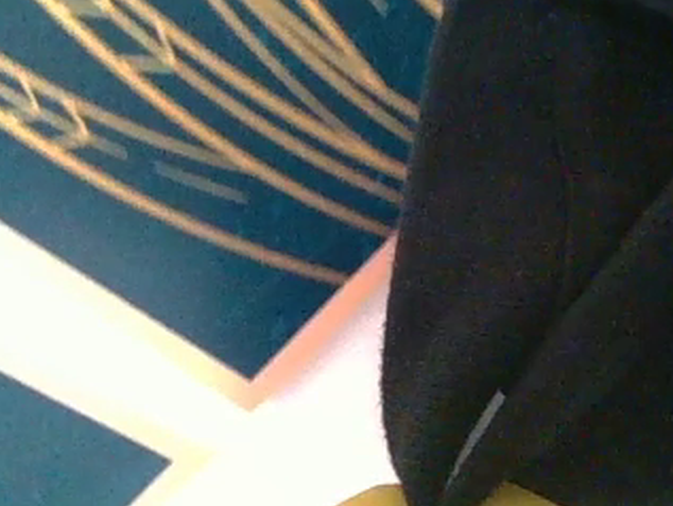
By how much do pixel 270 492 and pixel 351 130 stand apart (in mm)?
156

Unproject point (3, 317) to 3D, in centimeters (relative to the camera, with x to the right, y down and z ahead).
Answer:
(-10.6, 2.1, 28.1)

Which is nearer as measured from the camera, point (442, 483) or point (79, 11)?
point (442, 483)

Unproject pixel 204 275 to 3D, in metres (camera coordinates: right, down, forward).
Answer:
(-0.045, 0.008, 0.298)

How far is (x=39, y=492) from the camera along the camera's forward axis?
316 mm

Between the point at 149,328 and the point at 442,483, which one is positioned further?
the point at 149,328

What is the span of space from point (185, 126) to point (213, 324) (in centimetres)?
7.5

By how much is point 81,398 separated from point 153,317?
0.126 ft

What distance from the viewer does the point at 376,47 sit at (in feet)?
0.916

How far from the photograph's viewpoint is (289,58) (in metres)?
0.272

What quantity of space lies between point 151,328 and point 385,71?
12.0 cm

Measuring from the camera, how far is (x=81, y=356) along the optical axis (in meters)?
0.297

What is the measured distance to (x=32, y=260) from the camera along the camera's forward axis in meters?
0.276

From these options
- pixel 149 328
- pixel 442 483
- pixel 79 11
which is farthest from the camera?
pixel 149 328

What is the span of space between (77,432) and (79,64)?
0.133m

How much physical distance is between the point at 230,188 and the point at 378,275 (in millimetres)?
70

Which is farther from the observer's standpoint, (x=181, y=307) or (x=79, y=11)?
(x=181, y=307)

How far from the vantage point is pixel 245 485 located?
1.131ft

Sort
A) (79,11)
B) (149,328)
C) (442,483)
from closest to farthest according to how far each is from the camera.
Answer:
(442,483) < (79,11) < (149,328)

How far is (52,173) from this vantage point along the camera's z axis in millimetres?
265

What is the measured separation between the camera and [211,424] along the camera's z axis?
1.070 ft

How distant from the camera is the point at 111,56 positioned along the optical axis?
0.254 meters

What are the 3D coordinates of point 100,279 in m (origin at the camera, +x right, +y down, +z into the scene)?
(-0.077, 0.009, 0.286)
